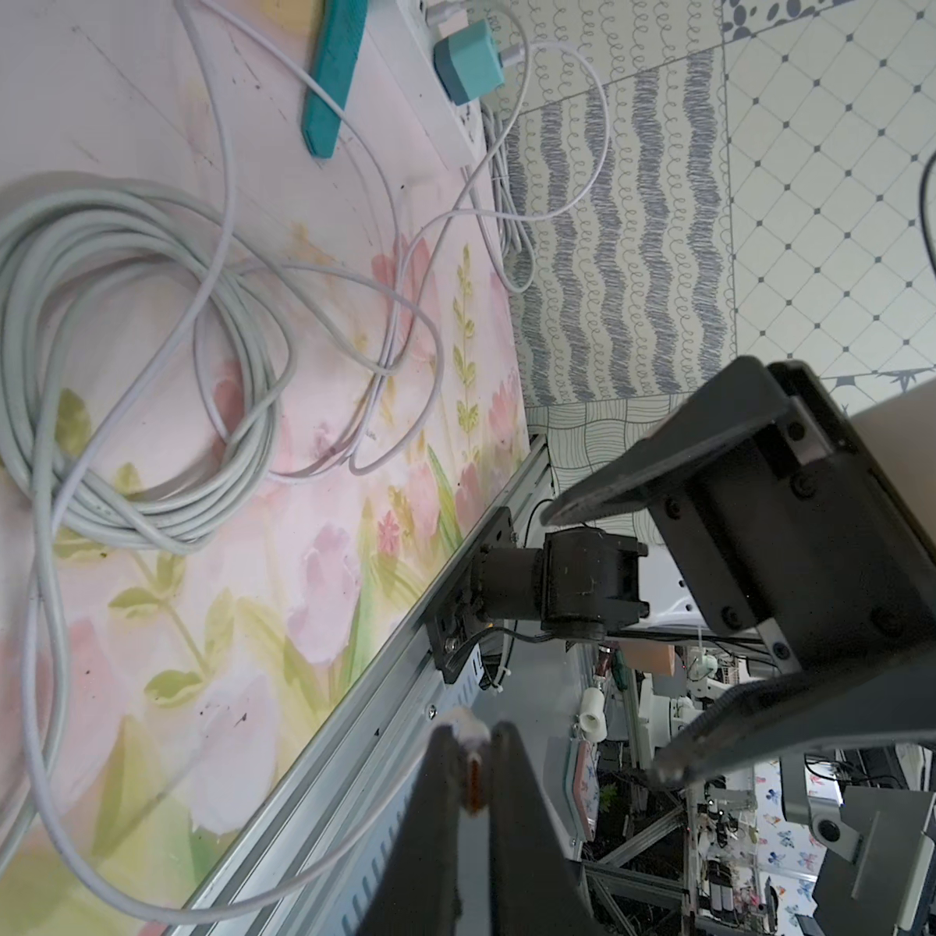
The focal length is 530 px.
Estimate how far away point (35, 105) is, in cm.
18.8
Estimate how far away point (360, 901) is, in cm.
32.6
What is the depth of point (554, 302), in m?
0.701
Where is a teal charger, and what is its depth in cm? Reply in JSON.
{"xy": [469, 61], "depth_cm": 41.2}
